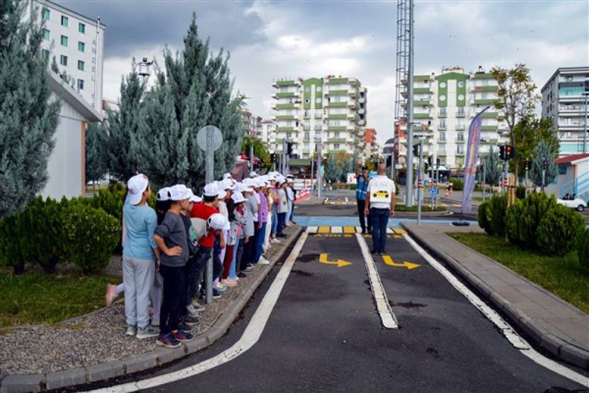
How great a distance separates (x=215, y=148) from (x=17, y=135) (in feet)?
8.55

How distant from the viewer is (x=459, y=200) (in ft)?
153

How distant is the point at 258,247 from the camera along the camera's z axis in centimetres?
1069

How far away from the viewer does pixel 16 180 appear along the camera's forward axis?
7145 mm

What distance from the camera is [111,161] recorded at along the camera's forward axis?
1728 centimetres

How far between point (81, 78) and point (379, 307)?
67466 mm

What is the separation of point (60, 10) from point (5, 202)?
65716 mm

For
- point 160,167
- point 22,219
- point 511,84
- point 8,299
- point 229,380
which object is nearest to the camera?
point 229,380

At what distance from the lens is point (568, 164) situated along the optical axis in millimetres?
44531

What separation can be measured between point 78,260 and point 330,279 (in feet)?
14.1

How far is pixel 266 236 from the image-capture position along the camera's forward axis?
1217 centimetres

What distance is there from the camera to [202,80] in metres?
12.2

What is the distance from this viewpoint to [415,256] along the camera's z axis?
1264 centimetres

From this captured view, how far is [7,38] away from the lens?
23.4 ft

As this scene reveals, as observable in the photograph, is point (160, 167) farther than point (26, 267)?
Yes

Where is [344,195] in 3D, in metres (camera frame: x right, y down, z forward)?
(4.82, -0.11, 52.16)

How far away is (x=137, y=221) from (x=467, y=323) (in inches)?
166

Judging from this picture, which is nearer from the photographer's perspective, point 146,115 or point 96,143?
point 146,115

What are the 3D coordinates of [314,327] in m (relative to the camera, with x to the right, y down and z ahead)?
(0.25, 1.58, 6.50)

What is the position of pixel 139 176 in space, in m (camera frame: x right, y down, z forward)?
(-1.70, -0.22, 5.90)

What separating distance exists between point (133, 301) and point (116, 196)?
5.72m

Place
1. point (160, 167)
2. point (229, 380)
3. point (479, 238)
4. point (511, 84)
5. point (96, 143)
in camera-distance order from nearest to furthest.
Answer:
point (229, 380) → point (160, 167) → point (479, 238) → point (96, 143) → point (511, 84)

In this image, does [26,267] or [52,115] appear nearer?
[52,115]
